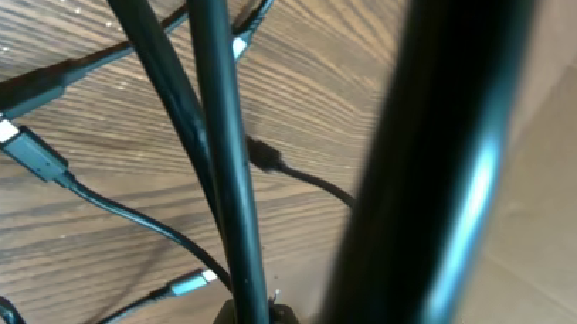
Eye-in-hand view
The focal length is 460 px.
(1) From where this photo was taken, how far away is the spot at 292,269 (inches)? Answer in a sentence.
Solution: The camera is separated from the spot at 292,269 by 17.5 in.
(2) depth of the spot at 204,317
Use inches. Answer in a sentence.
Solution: From where the picture was taken, the spot at 204,317 is about 14.4 in away.
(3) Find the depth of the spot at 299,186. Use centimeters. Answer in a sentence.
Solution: The spot at 299,186 is at a depth of 36.2 cm.
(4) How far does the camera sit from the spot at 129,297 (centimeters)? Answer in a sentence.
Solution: Relative to the camera, the spot at 129,297 sits at a depth of 28.0 cm.
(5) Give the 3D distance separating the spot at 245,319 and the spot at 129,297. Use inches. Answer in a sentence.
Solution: The direct distance between the spot at 245,319 and the spot at 129,297 works out to 9.3 in.
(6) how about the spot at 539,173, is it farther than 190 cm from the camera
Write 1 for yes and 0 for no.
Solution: 0
